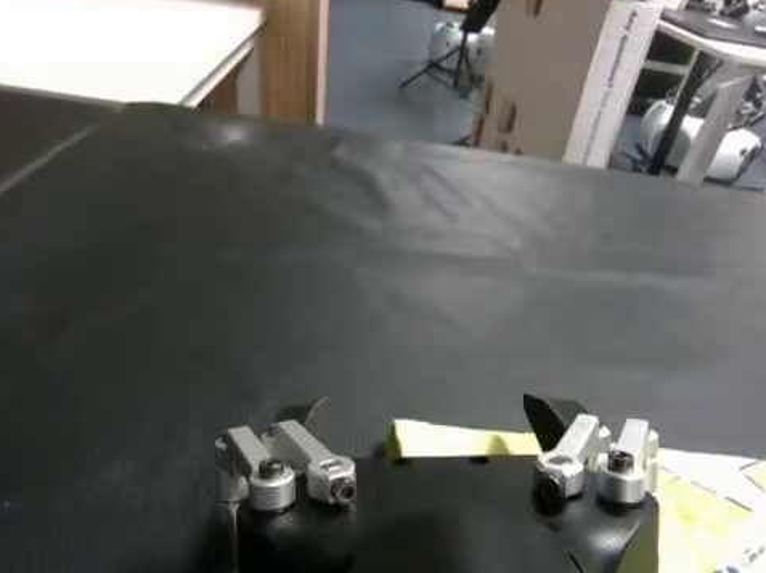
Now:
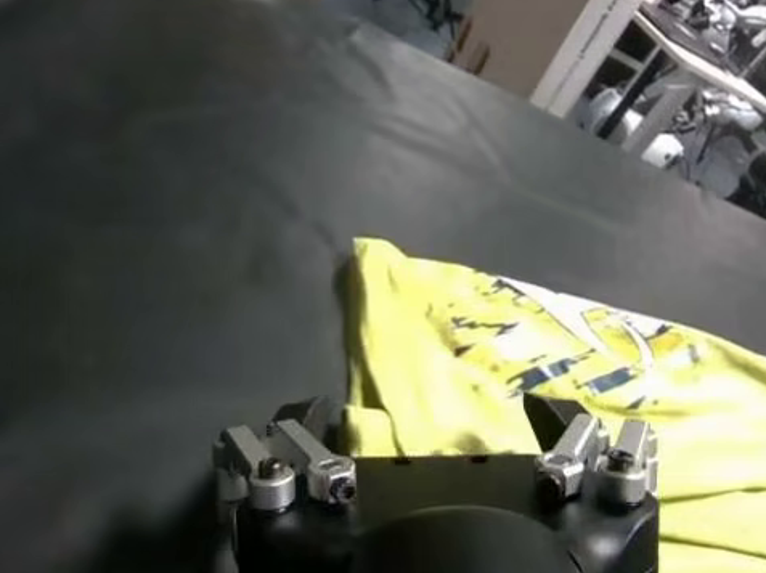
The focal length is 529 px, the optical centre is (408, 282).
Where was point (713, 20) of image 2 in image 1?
[752, 2]
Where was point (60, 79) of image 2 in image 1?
out of view
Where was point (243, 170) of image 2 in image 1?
[201, 358]
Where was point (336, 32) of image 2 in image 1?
[319, 152]
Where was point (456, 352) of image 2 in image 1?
hidden
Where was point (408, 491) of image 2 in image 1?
on the gripper
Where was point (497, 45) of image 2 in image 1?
[521, 100]
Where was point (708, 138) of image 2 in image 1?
out of view
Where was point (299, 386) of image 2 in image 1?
out of view
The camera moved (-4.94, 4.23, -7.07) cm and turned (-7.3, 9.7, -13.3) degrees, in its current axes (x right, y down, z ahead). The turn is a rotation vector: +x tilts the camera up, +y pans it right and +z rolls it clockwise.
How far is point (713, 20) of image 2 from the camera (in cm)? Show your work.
In image 1: (752, 2)
Lens distortion: small
Corrected for the turn = (752, 2) rotated by (7.3, -9.7, 13.3) degrees = (712, 20)
Shift in x = 712 − 713 = -1 px, too small to triangulate
Estimated depth ≈ 238.1 cm
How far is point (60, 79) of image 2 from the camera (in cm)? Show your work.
In image 1: out of view, so can't triangulate
Estimated depth ≈ 29.3 cm
